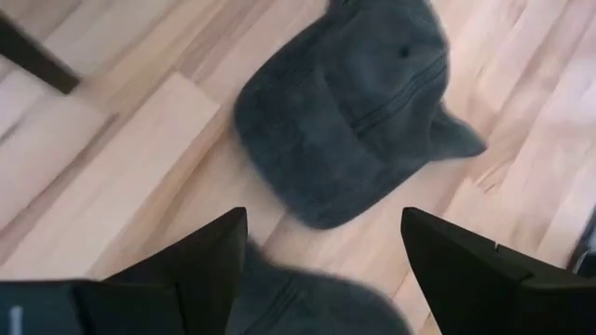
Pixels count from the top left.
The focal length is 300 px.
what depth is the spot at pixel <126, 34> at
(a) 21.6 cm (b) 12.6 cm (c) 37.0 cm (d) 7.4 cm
(a)
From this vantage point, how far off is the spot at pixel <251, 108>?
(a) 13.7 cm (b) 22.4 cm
(b)
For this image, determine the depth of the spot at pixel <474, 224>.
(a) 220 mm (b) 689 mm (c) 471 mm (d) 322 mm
(d)
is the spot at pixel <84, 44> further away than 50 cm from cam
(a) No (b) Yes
(a)
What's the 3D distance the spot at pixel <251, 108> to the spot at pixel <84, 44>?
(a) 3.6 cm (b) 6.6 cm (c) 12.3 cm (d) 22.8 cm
(c)
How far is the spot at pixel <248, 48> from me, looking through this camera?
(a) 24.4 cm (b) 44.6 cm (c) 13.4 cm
(a)
